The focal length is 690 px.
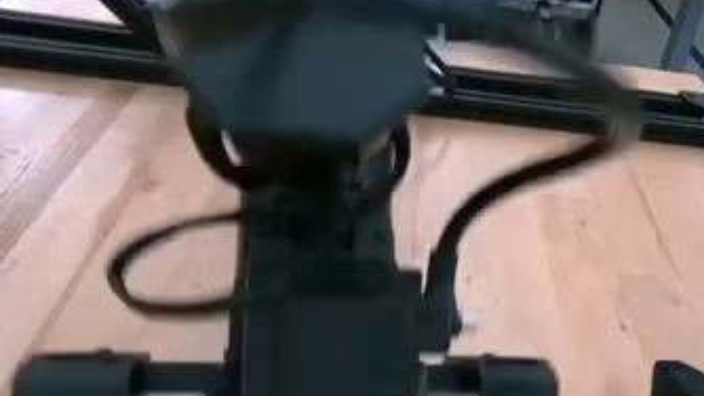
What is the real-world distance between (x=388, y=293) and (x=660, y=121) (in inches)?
19.15

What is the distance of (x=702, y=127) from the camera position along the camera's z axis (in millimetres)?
590

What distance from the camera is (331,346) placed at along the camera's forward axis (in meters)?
0.207

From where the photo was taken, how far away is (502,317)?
39.4 cm

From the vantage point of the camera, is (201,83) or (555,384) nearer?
(201,83)

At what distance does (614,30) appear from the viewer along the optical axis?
3.260 meters

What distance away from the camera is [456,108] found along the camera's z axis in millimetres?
607

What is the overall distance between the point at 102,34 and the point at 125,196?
0.744ft

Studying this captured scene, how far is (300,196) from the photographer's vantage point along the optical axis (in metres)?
0.237

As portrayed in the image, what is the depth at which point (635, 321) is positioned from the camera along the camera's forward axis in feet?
1.290

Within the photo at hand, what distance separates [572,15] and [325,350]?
6.893 feet

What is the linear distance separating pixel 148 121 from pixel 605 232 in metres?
0.363

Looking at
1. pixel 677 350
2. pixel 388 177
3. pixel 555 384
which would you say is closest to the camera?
pixel 555 384

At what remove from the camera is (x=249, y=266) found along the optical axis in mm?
235

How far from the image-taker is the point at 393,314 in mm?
203

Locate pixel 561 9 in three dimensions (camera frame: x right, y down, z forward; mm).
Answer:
(652, -584, 2092)

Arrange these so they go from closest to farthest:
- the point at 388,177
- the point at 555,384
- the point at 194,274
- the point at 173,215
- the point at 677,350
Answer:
the point at 555,384 → the point at 388,177 → the point at 677,350 → the point at 194,274 → the point at 173,215

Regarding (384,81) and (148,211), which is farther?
(148,211)

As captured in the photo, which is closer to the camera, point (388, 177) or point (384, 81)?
point (384, 81)

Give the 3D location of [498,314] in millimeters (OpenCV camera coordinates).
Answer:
(88, 70, 396)

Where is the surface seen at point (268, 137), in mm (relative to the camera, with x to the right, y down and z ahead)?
(-19, -14, 172)

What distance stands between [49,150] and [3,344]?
19.4 centimetres

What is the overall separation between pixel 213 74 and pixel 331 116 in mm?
29
